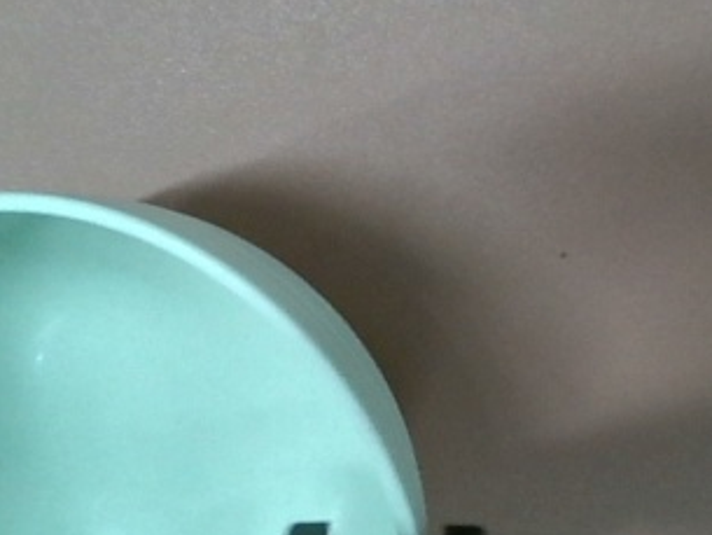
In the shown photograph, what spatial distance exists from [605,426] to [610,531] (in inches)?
0.99

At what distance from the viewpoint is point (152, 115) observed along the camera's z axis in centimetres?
20.2

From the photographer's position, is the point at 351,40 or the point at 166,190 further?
the point at 166,190

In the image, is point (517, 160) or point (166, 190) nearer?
point (517, 160)

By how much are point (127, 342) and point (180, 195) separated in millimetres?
34

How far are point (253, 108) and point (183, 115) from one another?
1.6 cm

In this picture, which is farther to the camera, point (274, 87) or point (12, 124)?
point (12, 124)

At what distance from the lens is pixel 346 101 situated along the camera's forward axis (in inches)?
7.42

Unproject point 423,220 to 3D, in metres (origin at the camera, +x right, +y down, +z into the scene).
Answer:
(0.015, -0.010, 0.190)

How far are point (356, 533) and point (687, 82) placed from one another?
11.5 cm

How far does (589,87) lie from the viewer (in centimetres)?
17.3

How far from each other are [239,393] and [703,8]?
0.124 meters

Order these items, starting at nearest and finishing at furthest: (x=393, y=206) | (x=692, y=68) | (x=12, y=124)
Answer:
(x=692, y=68) → (x=393, y=206) → (x=12, y=124)

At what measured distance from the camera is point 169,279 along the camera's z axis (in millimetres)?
195

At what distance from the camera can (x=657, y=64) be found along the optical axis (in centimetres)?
16.8

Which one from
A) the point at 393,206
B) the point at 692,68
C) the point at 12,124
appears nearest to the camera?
the point at 692,68

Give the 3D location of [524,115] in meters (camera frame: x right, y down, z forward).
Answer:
(0.034, -0.030, 0.178)

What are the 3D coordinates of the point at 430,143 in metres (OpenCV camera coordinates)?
(0.016, -0.026, 0.185)

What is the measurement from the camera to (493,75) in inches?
7.01

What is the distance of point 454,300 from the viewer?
19.3cm

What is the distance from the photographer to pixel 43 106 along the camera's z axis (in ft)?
0.688

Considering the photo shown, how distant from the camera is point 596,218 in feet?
0.588

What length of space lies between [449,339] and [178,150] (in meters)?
0.072
